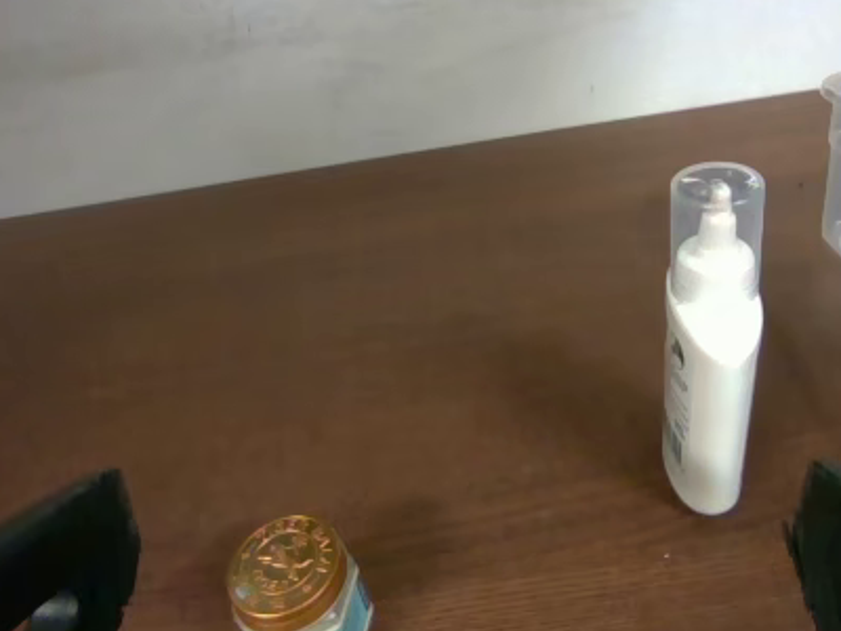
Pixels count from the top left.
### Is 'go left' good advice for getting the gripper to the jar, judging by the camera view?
yes

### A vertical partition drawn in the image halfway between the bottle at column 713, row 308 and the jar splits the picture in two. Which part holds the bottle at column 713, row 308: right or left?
right

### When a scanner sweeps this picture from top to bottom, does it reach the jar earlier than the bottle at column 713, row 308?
no

